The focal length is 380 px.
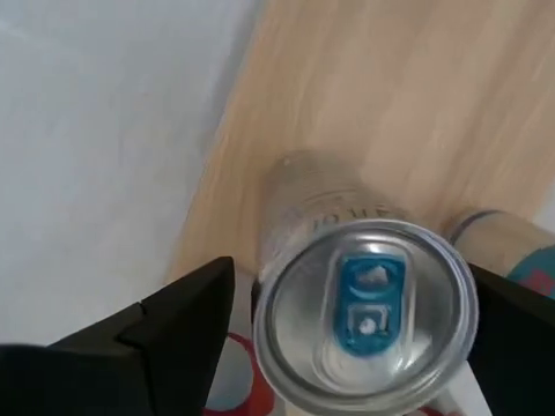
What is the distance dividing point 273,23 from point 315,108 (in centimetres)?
4.8

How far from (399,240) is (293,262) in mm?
25

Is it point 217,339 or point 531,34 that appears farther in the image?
point 531,34

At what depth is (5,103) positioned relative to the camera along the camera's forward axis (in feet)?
0.78

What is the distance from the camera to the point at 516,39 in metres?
0.20

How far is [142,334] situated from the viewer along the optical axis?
0.209ft

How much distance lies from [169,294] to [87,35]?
8.36 inches

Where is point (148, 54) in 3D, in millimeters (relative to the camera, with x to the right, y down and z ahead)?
(-78, -94, 233)

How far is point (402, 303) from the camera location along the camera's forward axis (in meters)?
0.09

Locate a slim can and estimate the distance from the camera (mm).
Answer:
[361,303], 85 mm

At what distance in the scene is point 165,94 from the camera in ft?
0.78

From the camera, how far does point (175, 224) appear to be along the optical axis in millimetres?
257

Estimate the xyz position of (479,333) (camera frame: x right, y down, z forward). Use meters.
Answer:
(0.048, 0.030, 0.085)

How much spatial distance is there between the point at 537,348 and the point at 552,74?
0.20 metres

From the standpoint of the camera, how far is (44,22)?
0.747ft

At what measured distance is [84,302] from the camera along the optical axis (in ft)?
0.88
